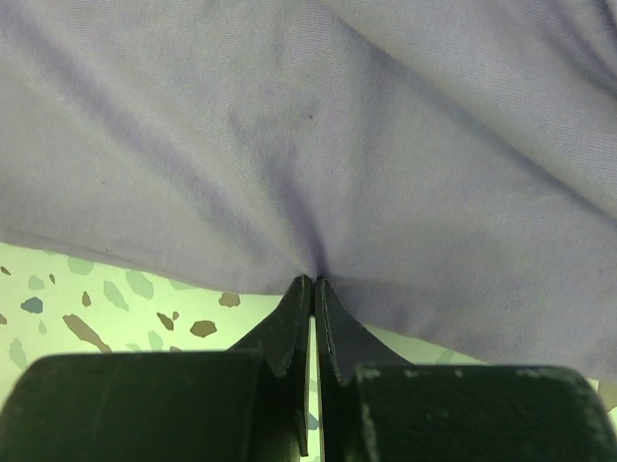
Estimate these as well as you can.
Depth to the surface at (609, 171), please. Roughly is fine. -> The camera is 10 centimetres from the surface at (609, 171).
How far is it from the surface at (428, 117) over to the surface at (325, 24)? Roughly is fine. -> My estimate is 4 centimetres.
Kindly provide the distance between the surface at (374, 332) and the surface at (139, 40). Roughly is fine. -> They're about 14 centimetres apart.
Length of the straight line joining the surface at (609, 171) and the surface at (43, 281)? Roughly is fine. -> Close to 24 centimetres.
What's the range from the camera to the surface at (112, 47)? Roughly is fine. -> 14 centimetres.
Tell which is farther away: the surface at (43, 281) or the surface at (325, 24). -> The more distant is the surface at (43, 281).
I need to know if the surface at (428, 117) is closer than 20 centimetres to the camera. Reply YES or NO. -> YES
Estimate how far from the lens the surface at (374, 332) is. Roughly is fine. -> I'd say 15 centimetres.
